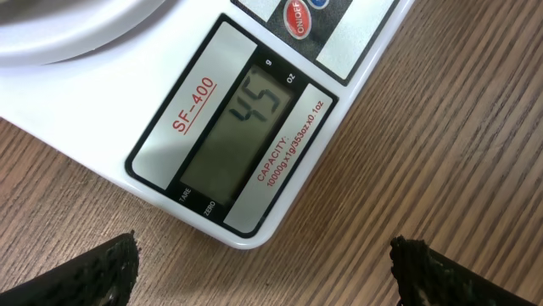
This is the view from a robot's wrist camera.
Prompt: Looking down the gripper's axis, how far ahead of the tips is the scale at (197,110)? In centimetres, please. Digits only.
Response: 2.7

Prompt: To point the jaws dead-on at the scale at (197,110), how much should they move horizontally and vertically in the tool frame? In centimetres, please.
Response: left 2.7 / up 4.2

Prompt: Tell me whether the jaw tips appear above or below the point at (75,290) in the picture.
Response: above

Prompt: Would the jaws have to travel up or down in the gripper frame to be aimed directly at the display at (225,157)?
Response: up

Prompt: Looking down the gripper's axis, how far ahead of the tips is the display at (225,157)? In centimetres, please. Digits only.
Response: 2.3

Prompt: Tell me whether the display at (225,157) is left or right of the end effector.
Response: left

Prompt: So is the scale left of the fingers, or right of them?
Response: left

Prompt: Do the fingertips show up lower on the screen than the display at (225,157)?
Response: yes

